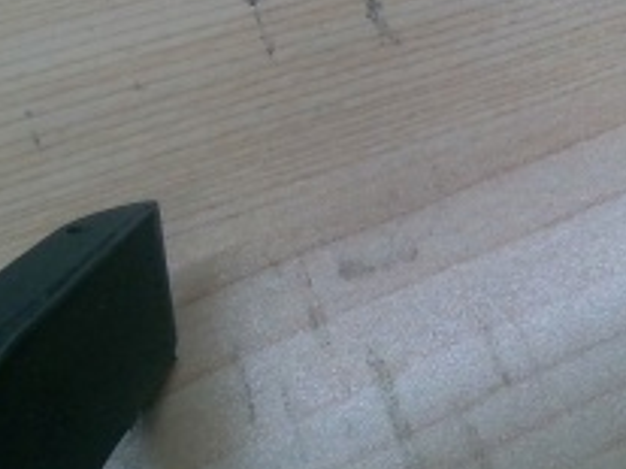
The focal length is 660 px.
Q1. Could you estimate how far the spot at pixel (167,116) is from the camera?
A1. 119 mm.

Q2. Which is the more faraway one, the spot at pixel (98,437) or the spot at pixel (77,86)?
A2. The spot at pixel (77,86).

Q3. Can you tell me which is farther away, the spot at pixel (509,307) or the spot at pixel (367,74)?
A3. The spot at pixel (367,74).

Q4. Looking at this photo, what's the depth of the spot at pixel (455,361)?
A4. 95 mm.

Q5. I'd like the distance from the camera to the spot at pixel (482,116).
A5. 110 mm.

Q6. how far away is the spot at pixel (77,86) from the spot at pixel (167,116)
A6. 19 mm.

